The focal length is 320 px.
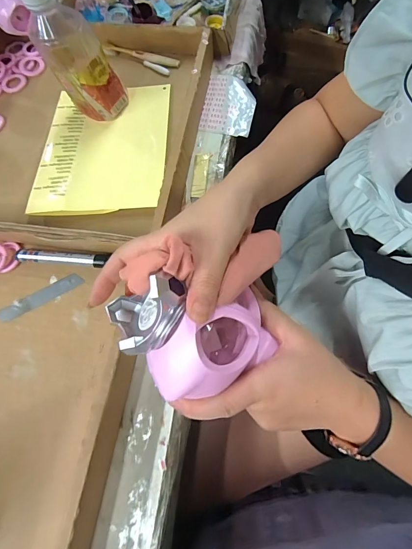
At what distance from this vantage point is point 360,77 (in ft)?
0.682

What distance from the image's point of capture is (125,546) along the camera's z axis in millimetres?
393

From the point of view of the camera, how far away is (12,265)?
44.1 cm

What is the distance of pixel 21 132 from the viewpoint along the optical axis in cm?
48.9

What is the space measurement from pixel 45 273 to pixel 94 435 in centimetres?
19.1

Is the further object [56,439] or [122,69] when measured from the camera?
[122,69]

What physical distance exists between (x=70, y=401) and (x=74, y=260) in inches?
5.76

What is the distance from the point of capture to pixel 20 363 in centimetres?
42.8

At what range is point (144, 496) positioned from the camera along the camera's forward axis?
0.394m

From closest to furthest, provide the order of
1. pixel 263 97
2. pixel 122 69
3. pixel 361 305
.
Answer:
pixel 361 305
pixel 122 69
pixel 263 97

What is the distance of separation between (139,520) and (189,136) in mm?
405

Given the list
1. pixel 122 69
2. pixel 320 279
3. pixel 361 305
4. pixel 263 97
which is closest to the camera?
pixel 361 305

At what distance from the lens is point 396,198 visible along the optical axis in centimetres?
22.8

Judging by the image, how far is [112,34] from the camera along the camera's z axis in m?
0.454

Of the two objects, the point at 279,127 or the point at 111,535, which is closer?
the point at 279,127

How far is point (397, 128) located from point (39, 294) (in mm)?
423

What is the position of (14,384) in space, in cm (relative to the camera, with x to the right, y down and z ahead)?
(-19.6, 9.7, 42.5)

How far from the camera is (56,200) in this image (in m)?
0.436

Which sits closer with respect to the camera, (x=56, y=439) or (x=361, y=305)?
(x=361, y=305)

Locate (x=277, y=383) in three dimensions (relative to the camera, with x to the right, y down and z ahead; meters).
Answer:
(0.057, 0.072, 0.270)

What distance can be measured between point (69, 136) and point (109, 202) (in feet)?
0.434

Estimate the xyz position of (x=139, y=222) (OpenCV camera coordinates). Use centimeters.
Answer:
(-8.2, -7.9, 42.7)
